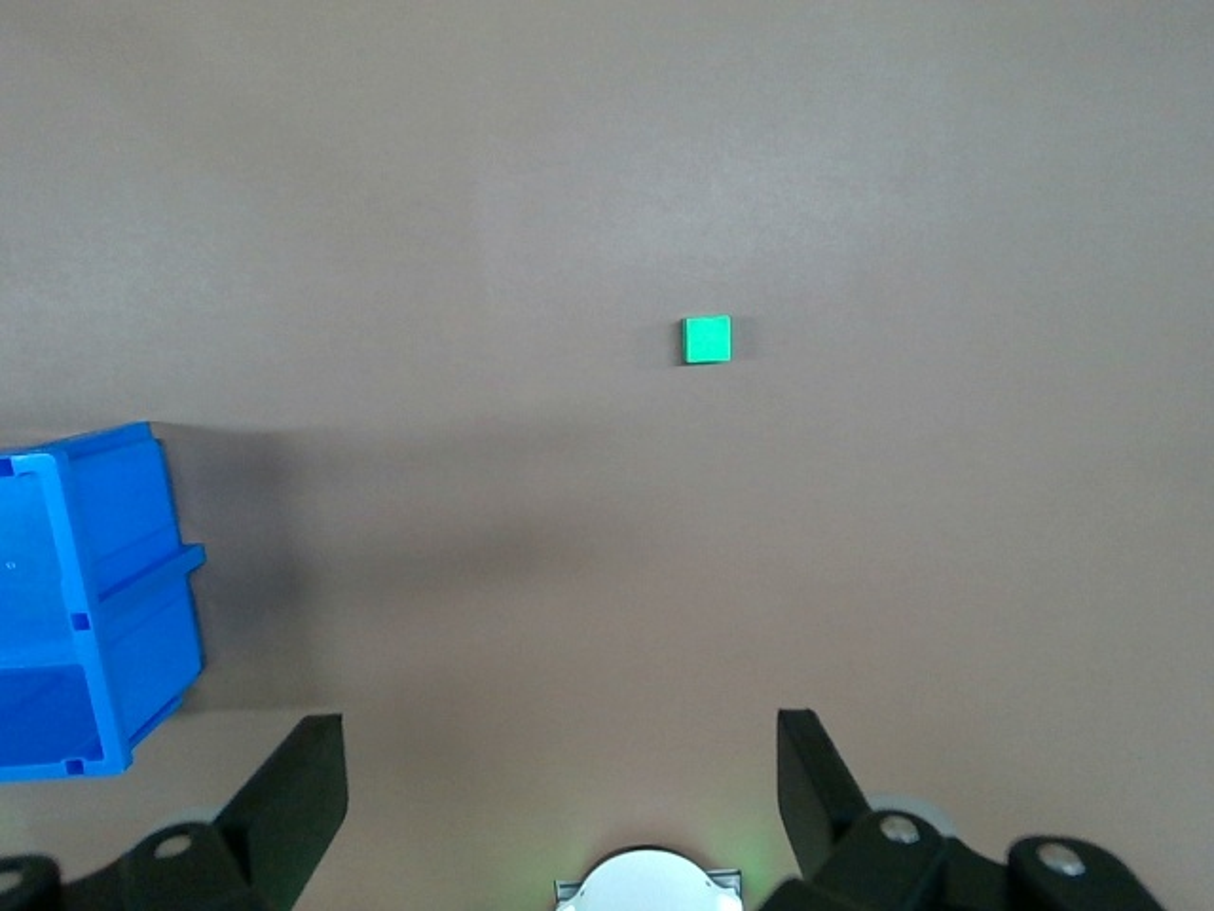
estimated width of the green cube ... 0.038 meters
